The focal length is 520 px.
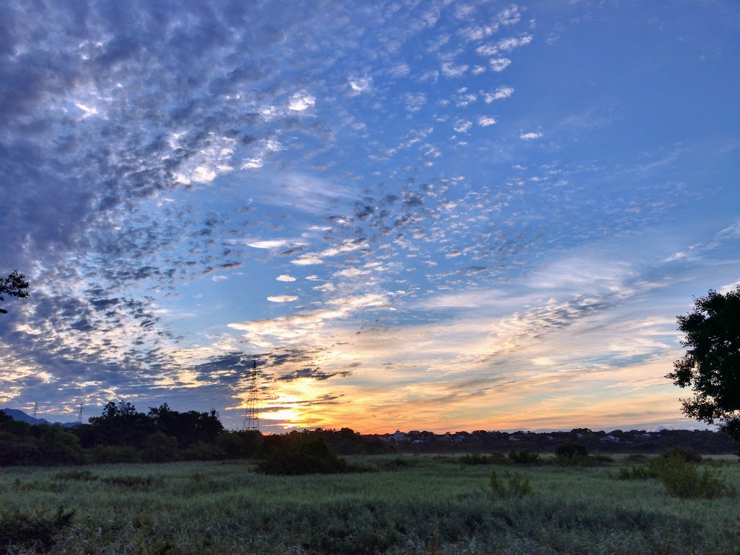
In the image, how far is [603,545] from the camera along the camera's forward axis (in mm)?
10555

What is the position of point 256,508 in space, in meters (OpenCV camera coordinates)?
(-3.24, 6.59, 14.82)

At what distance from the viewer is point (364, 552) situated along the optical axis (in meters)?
11.7

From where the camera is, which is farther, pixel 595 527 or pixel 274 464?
pixel 274 464

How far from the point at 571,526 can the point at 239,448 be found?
1912 inches

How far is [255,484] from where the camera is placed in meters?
24.0

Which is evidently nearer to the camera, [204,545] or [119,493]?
[204,545]

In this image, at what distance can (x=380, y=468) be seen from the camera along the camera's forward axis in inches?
1452

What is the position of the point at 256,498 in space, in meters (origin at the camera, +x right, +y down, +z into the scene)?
(-3.67, 7.12, 16.75)

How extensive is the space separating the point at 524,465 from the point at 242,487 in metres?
25.4

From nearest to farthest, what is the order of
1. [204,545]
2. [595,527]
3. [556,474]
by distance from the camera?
[204,545] < [595,527] < [556,474]

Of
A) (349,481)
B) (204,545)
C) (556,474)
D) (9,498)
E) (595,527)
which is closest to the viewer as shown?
(204,545)

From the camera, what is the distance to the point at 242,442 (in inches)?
2264

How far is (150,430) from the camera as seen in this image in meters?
68.9

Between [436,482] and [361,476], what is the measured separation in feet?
16.2

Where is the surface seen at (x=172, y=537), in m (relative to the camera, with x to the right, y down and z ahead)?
(-4.29, 5.66, 11.29)

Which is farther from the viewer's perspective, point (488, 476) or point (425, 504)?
point (488, 476)

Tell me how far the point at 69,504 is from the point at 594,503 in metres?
16.4

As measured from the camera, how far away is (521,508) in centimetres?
1508

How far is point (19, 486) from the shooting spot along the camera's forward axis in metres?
23.0

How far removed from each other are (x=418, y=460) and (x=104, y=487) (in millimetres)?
27822

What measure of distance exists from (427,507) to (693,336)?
13046 millimetres

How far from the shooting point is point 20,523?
11688 millimetres
